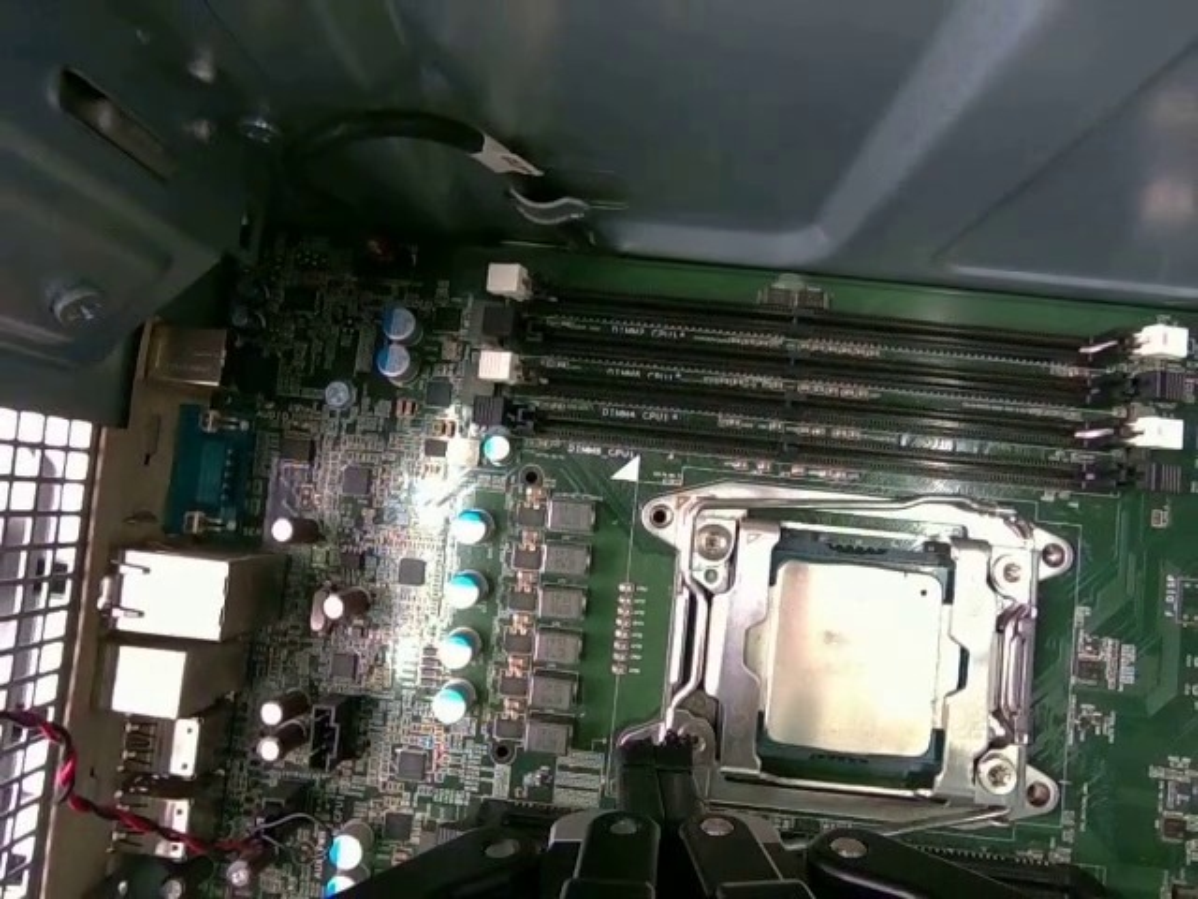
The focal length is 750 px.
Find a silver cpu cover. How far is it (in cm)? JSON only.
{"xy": [850, 675], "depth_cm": 16.9}
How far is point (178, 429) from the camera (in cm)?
17.2
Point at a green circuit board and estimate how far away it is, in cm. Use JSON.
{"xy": [384, 467], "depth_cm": 18.3}
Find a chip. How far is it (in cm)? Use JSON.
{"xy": [409, 575], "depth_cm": 18.0}
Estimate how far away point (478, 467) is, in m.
0.182
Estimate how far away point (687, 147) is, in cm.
13.9
